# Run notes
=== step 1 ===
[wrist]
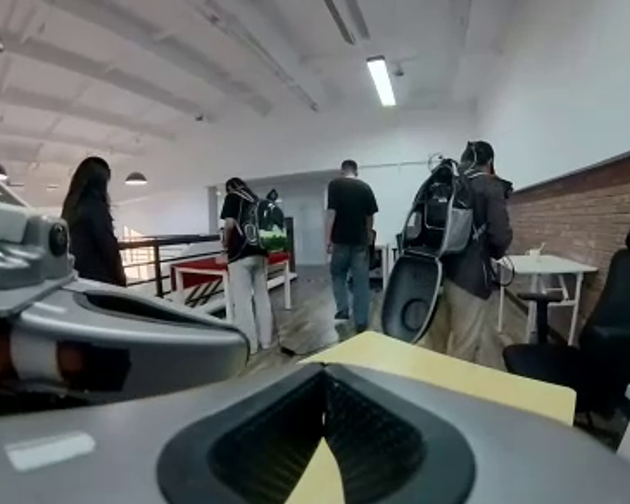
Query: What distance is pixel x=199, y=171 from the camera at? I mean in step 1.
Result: 573 cm.
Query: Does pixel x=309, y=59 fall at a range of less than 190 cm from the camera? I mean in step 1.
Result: No
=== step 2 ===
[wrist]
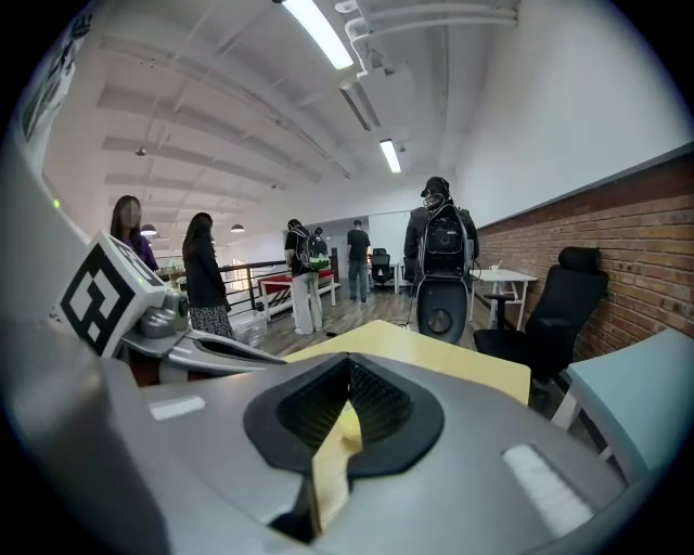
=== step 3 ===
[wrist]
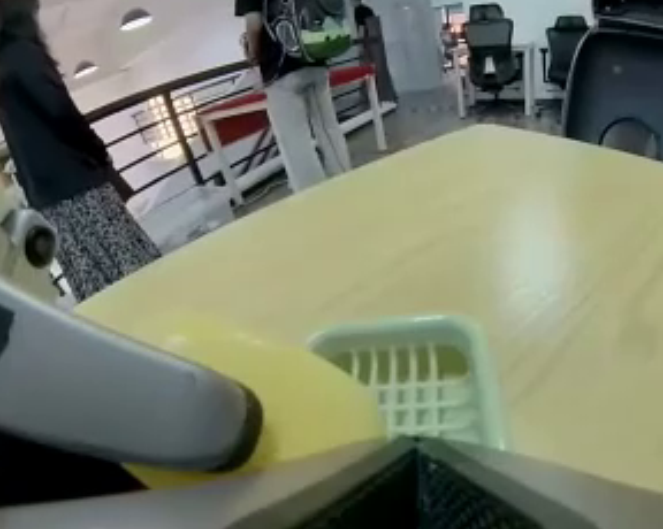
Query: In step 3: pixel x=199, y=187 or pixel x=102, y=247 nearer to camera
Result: Going with pixel x=102, y=247.
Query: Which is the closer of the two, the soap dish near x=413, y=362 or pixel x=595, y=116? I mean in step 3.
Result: The soap dish near x=413, y=362, I think.
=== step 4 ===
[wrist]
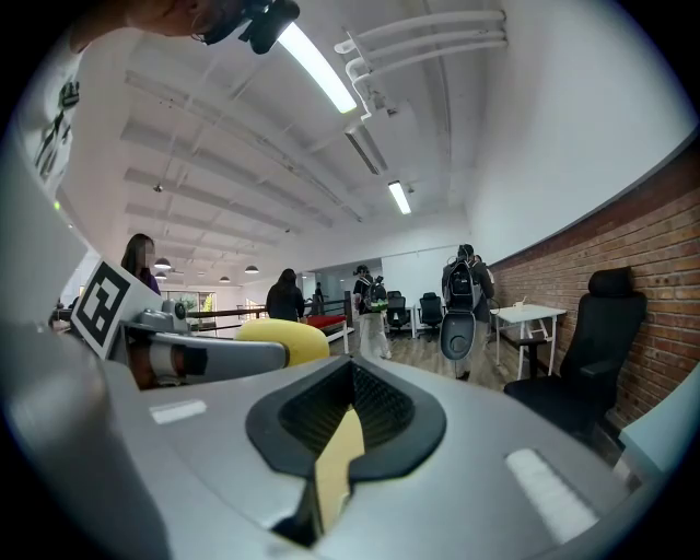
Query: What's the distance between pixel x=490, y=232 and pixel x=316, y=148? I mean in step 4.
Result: About 320 cm apart.
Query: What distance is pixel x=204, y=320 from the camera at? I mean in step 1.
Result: The camera is 14 cm from pixel x=204, y=320.
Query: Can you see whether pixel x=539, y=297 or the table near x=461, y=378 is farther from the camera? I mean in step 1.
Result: Pixel x=539, y=297, it's more distant.
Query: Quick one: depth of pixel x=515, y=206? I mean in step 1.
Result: Its depth is about 270 cm.
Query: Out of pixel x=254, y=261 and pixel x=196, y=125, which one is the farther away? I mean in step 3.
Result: Pixel x=196, y=125 is further.
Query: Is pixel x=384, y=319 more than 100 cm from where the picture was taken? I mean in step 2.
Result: Yes
